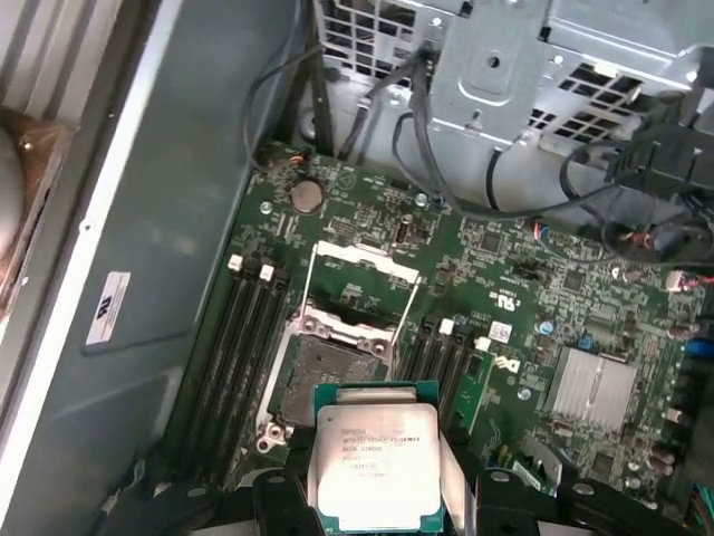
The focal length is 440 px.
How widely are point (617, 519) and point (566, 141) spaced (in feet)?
0.862

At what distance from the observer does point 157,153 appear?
7.03 inches

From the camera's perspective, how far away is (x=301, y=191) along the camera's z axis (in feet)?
0.930

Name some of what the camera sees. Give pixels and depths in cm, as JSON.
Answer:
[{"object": "cpu cover", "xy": [363, 283], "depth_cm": 28.7}, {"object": "socket", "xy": [320, 374], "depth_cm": 28.1}, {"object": "finned heat sink", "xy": [586, 391], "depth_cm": 27.2}, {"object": "round battery", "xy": [307, 198], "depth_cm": 28.3}, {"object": "green motherboard", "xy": [526, 280], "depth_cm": 28.5}]

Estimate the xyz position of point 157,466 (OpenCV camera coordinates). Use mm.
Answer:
(-125, 123, 280)

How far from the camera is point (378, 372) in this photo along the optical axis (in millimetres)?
281

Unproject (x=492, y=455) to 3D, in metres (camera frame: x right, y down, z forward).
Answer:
(0.088, 0.116, 0.280)

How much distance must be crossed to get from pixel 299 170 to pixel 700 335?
27.7 cm

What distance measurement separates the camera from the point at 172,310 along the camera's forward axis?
24.1 centimetres

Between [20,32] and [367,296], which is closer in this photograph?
[367,296]

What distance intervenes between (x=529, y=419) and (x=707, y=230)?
16.0cm

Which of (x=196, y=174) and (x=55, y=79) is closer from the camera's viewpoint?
(x=196, y=174)

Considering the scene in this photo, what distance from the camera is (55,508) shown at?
19.1cm

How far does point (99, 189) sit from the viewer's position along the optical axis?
14.0 centimetres

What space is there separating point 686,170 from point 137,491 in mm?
352

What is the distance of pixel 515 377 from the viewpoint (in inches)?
11.13

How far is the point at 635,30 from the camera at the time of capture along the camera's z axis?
0.688 ft
